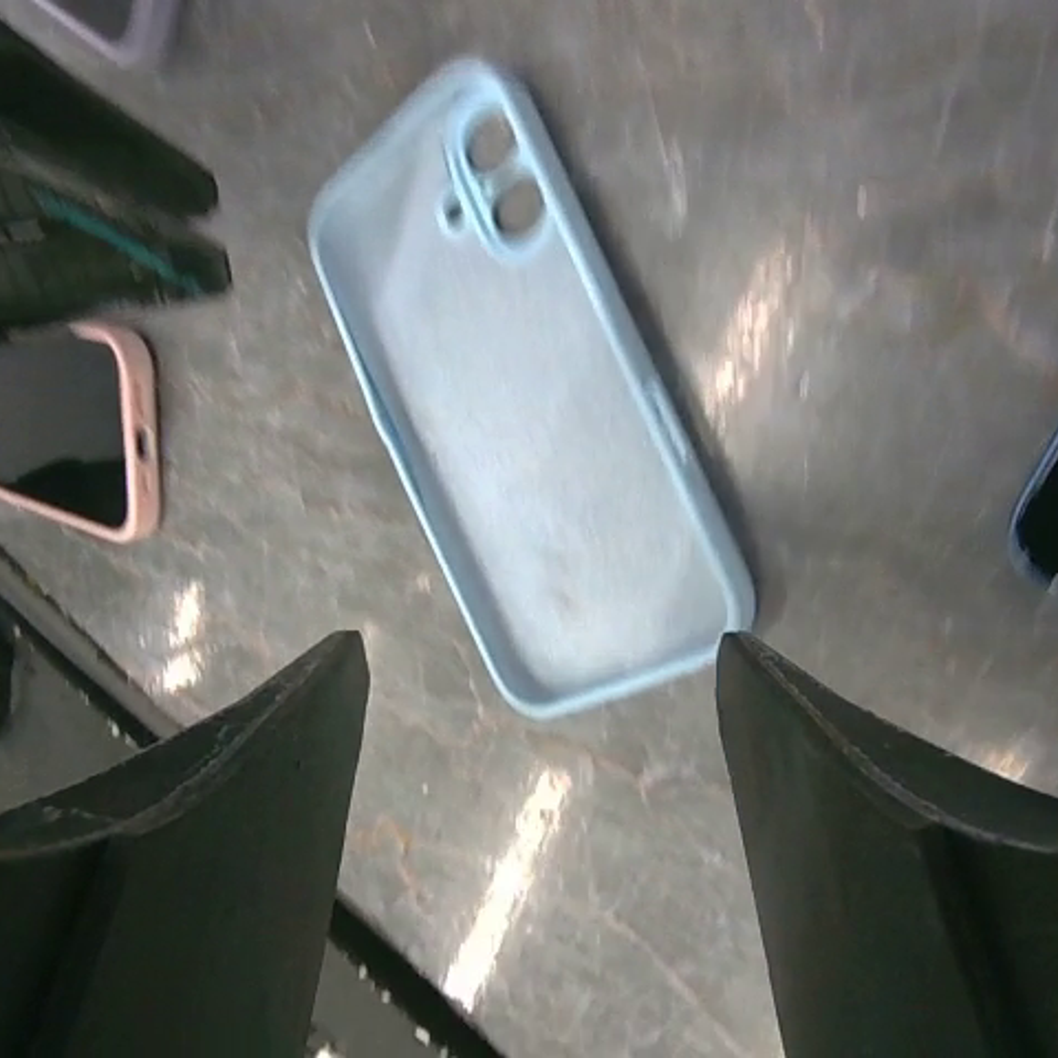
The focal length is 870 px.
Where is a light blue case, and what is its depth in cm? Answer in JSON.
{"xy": [530, 428], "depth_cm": 22.2}
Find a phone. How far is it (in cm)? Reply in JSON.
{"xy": [40, 419], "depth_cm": 32.5}
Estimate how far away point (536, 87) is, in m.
0.204
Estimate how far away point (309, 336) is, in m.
0.258
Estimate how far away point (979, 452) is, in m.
0.168
